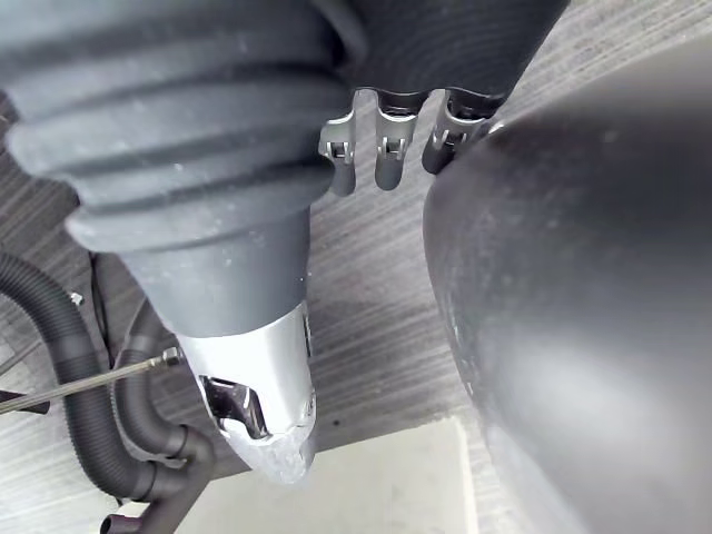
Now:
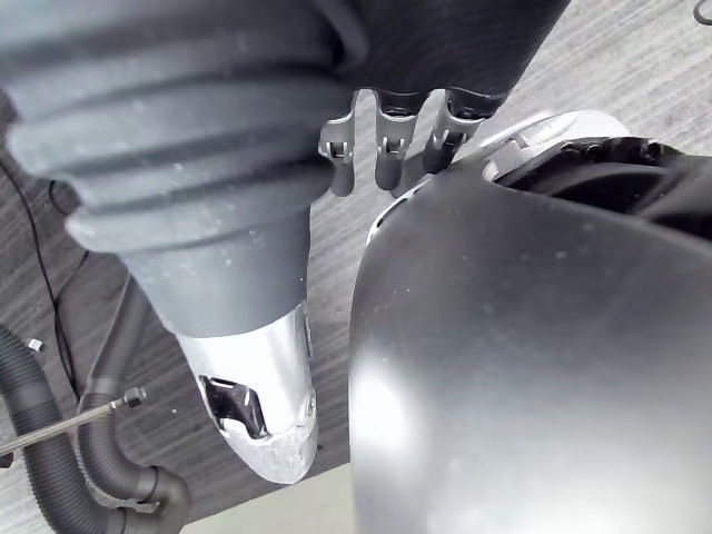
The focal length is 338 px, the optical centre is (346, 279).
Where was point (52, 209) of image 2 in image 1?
hidden
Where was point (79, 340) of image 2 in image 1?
[113, 299]
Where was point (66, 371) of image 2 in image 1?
[99, 326]
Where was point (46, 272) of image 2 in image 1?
hidden
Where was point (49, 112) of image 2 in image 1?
on the gripper
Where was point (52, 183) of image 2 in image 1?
hidden
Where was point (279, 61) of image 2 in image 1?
on the gripper
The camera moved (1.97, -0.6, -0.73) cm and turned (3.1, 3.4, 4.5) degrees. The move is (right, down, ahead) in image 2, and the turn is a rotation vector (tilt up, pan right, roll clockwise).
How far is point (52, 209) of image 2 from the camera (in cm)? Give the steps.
Same point in image 1: hidden, so can't triangulate
Depth ~ 72.6 cm
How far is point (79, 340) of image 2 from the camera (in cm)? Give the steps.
Same point in image 1: (113, 299)
Lens distortion: small
Corrected for the turn = (113, 299) rotated by (-3.1, -3.4, -4.5) degrees = (84, 339)
Parallax in x = 84 - 79 = 5 px, too small to triangulate
Depth ~ 80.2 cm
